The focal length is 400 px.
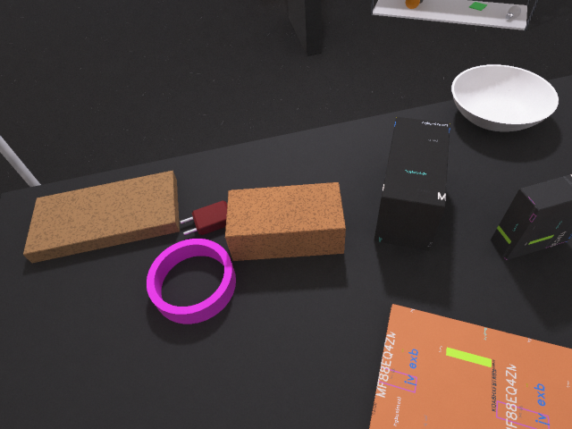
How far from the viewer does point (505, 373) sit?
359 millimetres

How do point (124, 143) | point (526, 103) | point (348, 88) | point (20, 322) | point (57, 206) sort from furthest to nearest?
point (348, 88)
point (124, 143)
point (526, 103)
point (57, 206)
point (20, 322)

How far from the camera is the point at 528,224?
0.388 metres

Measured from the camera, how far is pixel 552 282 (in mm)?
418

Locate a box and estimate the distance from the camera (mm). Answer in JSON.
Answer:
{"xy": [103, 216], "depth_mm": 496}

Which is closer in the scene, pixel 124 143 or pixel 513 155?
pixel 513 155

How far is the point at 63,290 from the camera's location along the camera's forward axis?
45.8 centimetres

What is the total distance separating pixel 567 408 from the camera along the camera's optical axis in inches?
13.30

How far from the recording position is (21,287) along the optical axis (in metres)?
0.465

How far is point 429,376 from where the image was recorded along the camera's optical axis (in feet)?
1.187

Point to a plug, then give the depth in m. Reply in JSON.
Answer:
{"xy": [208, 218], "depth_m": 0.488}

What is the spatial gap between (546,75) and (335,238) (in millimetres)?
1746

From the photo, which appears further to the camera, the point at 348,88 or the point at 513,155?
the point at 348,88

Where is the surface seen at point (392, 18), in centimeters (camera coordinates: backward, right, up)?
(-208.7, 55.5, 102.0)

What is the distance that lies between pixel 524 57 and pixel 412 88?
0.551m

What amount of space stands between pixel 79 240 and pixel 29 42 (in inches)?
91.88

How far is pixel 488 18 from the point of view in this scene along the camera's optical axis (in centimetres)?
199.6

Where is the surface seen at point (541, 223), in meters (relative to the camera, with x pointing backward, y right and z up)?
(-0.392, 0.249, -0.009)

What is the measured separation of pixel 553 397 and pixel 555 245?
0.172 metres
